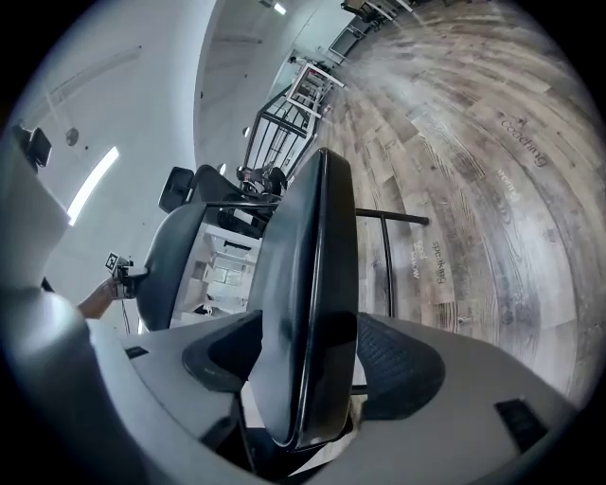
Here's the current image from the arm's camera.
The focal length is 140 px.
Between the spot at pixel x=376, y=135 and the spot at pixel x=205, y=182, what's closest to the camera?
The spot at pixel x=376, y=135.
Less than 0.73 metres between the lens and the spot at pixel x=399, y=181? Answer yes or no.
Yes.
Is the spot at pixel x=383, y=193 nearer to the camera than the backrest at x=175, y=257, or the other way round?
The backrest at x=175, y=257.
